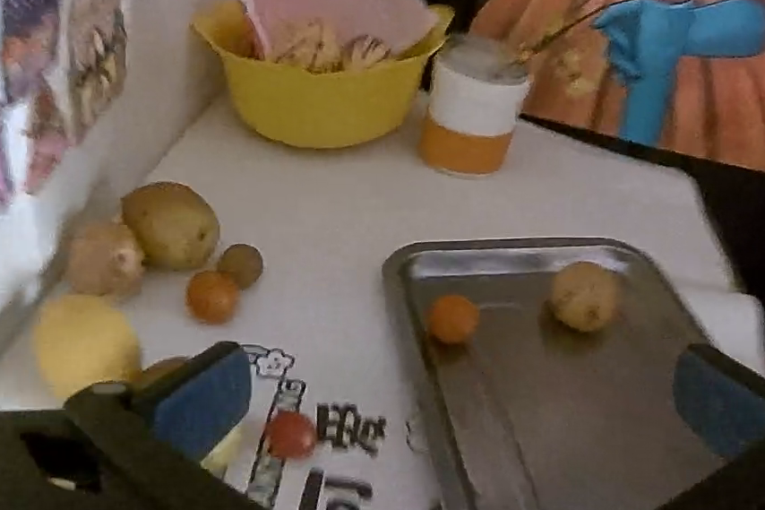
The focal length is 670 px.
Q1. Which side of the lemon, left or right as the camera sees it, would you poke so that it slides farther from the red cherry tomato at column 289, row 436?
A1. right

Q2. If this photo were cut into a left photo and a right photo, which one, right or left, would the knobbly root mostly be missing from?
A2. right

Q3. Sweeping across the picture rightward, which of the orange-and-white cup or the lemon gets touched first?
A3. the lemon

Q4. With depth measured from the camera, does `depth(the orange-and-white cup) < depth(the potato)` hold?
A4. no

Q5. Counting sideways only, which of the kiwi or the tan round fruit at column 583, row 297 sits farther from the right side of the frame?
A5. the kiwi

